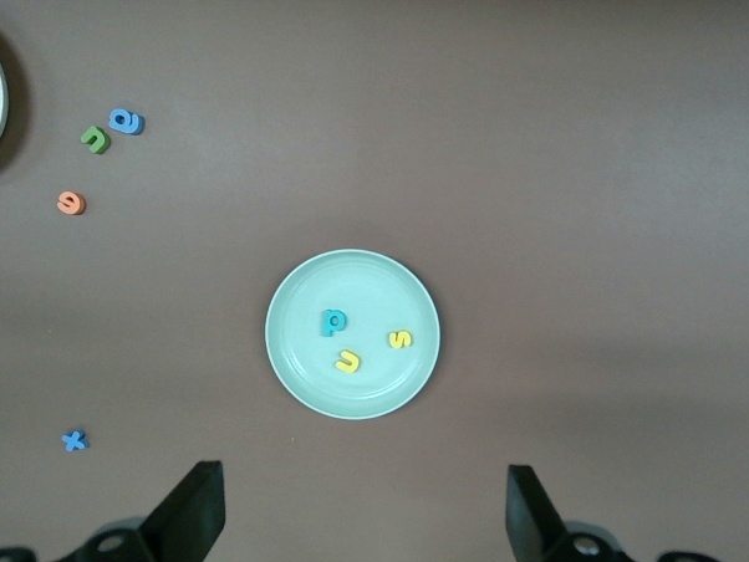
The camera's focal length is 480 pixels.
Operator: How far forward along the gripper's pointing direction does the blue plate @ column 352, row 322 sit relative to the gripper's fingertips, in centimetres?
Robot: 40.2 cm.
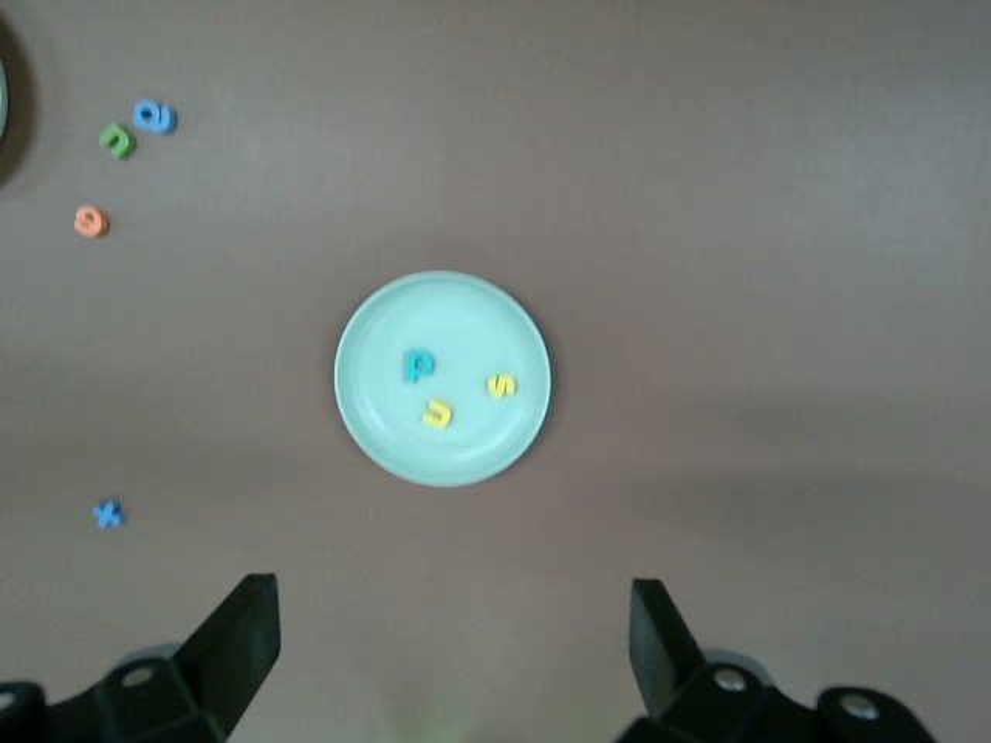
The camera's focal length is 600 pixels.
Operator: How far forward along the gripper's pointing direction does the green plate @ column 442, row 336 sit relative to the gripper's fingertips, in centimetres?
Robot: 40.5 cm.
